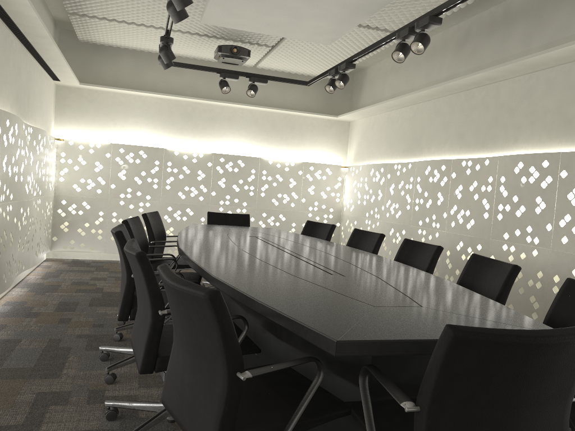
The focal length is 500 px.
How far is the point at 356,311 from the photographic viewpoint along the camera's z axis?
153 cm

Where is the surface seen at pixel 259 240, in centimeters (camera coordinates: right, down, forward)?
(-20, 17, 344)

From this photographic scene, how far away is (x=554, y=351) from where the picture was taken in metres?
1.09

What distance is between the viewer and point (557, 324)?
1.90 m

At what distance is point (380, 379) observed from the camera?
1245mm

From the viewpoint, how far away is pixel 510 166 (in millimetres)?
3717

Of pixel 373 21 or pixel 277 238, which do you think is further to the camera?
pixel 373 21

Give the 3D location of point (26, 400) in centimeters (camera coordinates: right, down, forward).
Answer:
(-115, 82, 219)

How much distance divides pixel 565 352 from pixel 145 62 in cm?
585

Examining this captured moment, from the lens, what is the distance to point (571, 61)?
332 centimetres

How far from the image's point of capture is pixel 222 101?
6.09 m

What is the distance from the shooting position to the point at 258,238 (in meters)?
3.59

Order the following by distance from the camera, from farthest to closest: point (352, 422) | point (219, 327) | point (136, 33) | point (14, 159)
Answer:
1. point (136, 33)
2. point (14, 159)
3. point (352, 422)
4. point (219, 327)

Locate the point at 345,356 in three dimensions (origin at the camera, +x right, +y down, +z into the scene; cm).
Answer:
(14, 34, 122)

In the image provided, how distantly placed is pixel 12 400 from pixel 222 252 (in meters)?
1.15

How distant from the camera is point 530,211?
3.53m

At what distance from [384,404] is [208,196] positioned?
4.94 meters

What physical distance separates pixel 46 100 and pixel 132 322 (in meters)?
2.98

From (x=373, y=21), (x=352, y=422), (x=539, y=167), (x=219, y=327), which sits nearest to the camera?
(x=219, y=327)

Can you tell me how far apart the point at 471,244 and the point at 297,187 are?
9.45ft

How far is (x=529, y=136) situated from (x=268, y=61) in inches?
125

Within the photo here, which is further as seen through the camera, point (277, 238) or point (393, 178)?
point (393, 178)

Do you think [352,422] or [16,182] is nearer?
[352,422]
